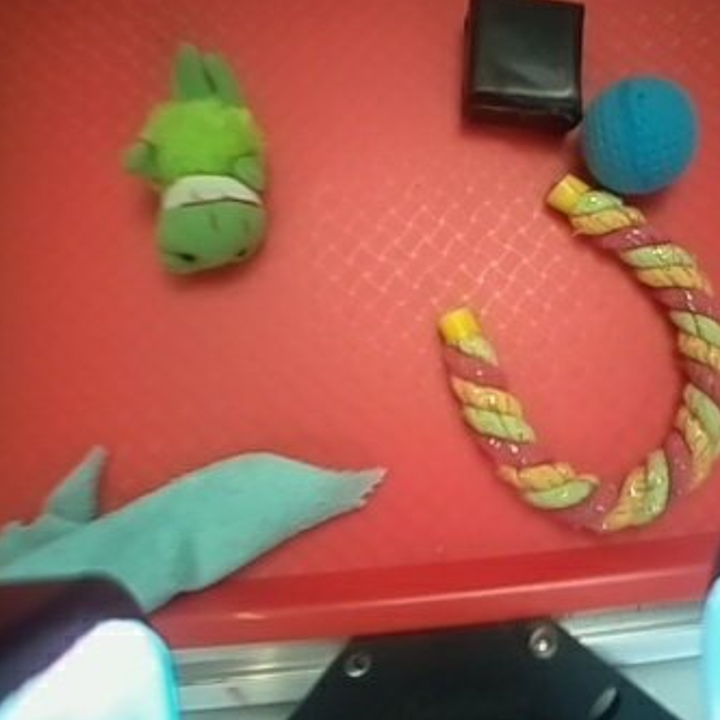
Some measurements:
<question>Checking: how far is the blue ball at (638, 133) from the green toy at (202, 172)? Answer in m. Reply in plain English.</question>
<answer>The real-world distance between the blue ball at (638, 133) and the green toy at (202, 172) is approximately 0.149 m.</answer>
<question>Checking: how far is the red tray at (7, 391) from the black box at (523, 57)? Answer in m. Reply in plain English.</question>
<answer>The real-world distance between the red tray at (7, 391) and the black box at (523, 57) is approximately 0.223 m.</answer>
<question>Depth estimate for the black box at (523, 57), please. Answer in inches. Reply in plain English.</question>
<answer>The black box at (523, 57) sits 10.1 in from the camera.</answer>
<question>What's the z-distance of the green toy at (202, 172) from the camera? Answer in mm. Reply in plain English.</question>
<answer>From the lens, the green toy at (202, 172) is about 243 mm away.</answer>
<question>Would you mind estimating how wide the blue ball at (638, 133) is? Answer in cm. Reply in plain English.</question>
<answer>The span of the blue ball at (638, 133) from edge to edge is 4.0 cm.</answer>
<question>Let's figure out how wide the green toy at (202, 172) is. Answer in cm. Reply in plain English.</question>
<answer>Side to side, the width of the green toy at (202, 172) is about 4.3 cm.</answer>
